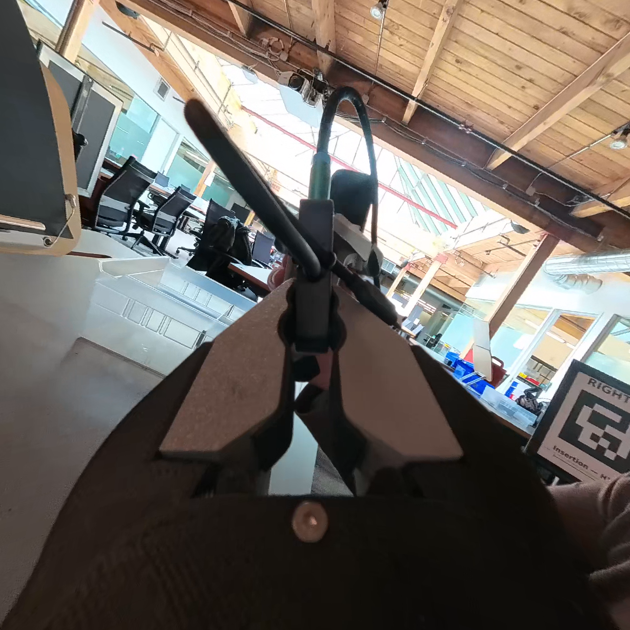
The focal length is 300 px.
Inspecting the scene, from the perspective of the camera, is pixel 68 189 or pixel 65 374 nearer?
pixel 65 374

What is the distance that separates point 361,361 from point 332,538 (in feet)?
0.154

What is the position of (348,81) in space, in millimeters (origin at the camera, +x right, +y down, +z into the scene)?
(438, -3097, 3951)

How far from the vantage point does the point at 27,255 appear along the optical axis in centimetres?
49.0

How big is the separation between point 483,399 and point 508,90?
10.094ft

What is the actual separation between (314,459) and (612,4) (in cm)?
344.4

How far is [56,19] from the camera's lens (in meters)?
4.578

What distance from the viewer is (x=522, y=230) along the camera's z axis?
14.325 ft

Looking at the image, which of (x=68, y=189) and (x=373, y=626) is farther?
(x=68, y=189)

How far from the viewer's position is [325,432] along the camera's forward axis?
1.091 ft

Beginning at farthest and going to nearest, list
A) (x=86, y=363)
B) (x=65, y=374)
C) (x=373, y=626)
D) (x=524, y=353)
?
1. (x=524, y=353)
2. (x=86, y=363)
3. (x=65, y=374)
4. (x=373, y=626)

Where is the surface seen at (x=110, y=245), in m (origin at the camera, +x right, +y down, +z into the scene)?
(-0.536, -0.180, 0.779)

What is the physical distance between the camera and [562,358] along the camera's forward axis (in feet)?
15.967

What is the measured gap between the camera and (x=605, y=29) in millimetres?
2162

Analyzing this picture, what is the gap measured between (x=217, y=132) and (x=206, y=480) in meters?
0.079

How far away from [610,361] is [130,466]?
5766 millimetres

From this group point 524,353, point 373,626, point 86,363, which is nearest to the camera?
point 373,626

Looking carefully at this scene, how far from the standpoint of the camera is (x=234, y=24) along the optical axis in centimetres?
407.9

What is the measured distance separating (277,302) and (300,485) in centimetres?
29.7

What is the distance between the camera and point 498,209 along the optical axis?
4.109 meters

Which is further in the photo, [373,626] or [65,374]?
[65,374]

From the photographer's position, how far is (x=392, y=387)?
0.261 ft

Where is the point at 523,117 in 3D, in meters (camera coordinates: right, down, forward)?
(2.254, -2.137, 3.236)
